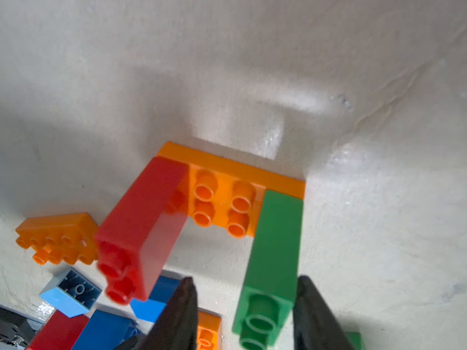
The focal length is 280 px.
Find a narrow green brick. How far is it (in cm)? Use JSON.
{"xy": [267, 298], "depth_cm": 8.5}
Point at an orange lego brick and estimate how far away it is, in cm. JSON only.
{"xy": [58, 236], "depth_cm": 17.6}
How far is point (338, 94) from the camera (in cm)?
9.5
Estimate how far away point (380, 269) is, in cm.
13.4
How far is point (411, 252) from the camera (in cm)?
12.4
